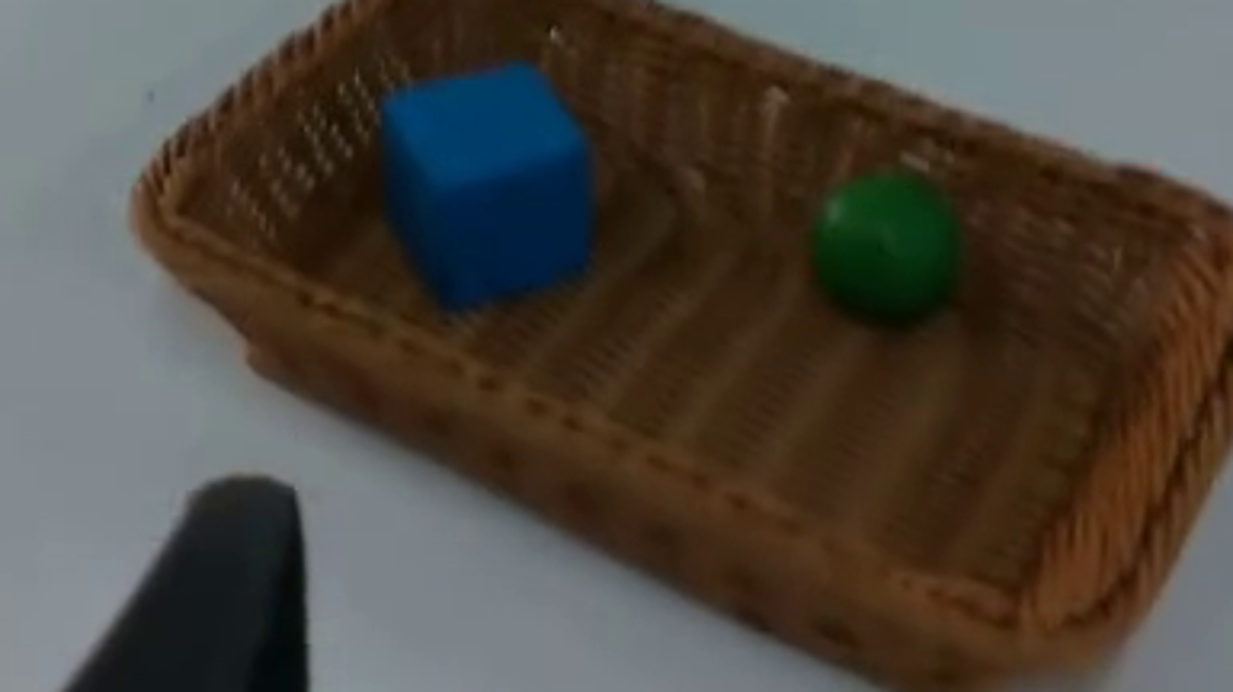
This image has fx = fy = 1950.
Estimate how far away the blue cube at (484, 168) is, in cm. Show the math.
True size ≈ 7.0 cm
Edge pixels: (461, 74), (516, 294)
Apparent size = √((516 − 461)² + (294 − 74)²) = 227 px
Depth = focal length × true size ÷ apparent size = 1950 × 7.0 ÷ 227 = 60.1 cm
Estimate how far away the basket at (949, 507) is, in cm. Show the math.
True size ≈ 29.2 cm
Edge pixels: (229, 93), (1199, 504)
Apparent size = √((1199 − 229)² + (504 − 93)²) = 1053 px
Depth = focal length × true size ÷ apparent size = 1950 × 29.2 ÷ 1053 = 54.1 cm
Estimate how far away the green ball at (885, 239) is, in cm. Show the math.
True size ≈ 4.4 cm
Edge pixels: (885, 174), (885, 325)
Apparent size = 325 − 174 = 151 px
Depth = focal length × true size ÷ apparent size = 1950 × 4.4 ÷ 151 = 56.8 cm
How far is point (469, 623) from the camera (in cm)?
52.0
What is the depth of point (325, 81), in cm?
62.4
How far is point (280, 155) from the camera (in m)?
0.608
